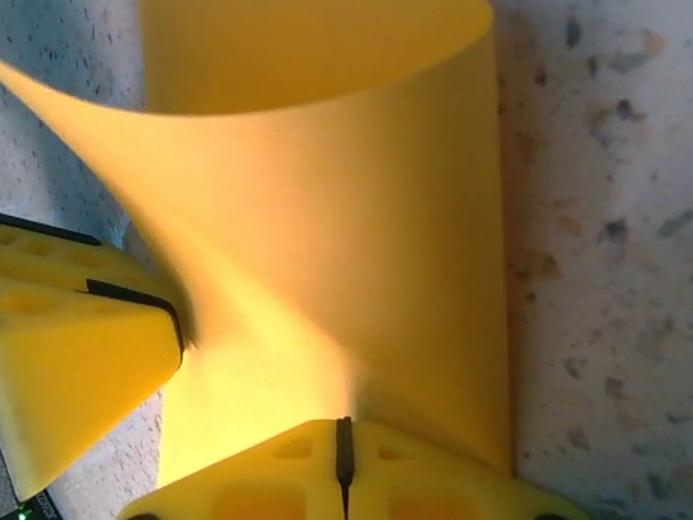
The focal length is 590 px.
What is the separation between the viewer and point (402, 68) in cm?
6.6

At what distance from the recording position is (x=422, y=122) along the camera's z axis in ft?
0.196

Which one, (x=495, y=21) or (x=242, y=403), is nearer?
(x=495, y=21)

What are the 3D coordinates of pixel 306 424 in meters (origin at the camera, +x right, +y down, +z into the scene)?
(-0.006, 0.024, 0.088)

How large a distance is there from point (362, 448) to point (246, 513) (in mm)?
17

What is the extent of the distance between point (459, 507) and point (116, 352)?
7.8 cm

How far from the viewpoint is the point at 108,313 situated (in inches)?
4.63

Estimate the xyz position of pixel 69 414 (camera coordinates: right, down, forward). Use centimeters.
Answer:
(-5.3, 3.0, 11.3)

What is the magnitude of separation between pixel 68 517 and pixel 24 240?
0.303 meters

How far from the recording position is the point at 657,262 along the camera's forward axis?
52 millimetres

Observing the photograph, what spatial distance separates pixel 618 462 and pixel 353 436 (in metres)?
0.035

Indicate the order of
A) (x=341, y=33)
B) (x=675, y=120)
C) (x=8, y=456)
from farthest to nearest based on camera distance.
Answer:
(x=8, y=456) → (x=341, y=33) → (x=675, y=120)

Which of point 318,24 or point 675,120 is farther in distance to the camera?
point 318,24

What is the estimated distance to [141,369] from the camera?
0.123 meters

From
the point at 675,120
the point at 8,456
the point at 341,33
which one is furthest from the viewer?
the point at 8,456

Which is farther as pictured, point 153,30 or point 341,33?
point 153,30

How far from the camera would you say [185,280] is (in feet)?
0.404

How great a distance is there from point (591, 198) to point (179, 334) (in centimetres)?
10.0

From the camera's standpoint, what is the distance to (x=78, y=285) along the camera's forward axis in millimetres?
134

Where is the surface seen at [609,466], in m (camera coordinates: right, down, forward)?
(0.027, 0.022, 0.062)

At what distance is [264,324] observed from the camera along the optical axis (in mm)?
102

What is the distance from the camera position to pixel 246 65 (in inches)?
3.48
